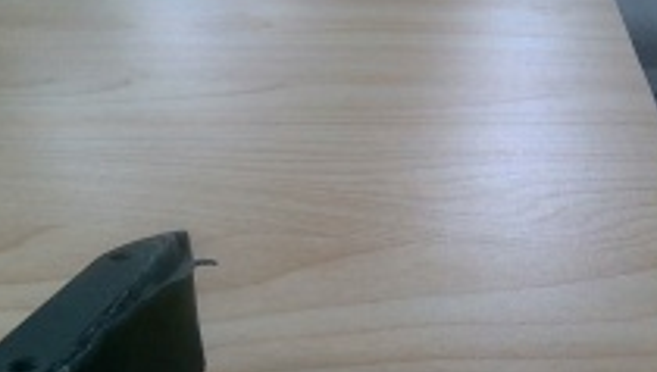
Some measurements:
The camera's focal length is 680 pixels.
Range to the point at (173, 154)? Spell it out.
Answer:
twenty-five centimetres
What is the distance between the camera and the point at (251, 182)? Spell it out.
Answer:
twenty-three centimetres
Which is farther out, the point at (339, 42) or the point at (502, 151)?
Answer:
the point at (339, 42)
Estimate the distance between the camera and the point at (220, 135). Spell it out.
Answer:
twenty-six centimetres
Distance of the point at (132, 85) from the lens? Spell it out.
Answer:
thirty centimetres
depth from camera for the point at (502, 7)
Spell it out.
Answer:
thirty-four centimetres
Tell me how far it is between the point at (502, 151) and the point at (220, 135). Spell it out.
Answer:
ten centimetres
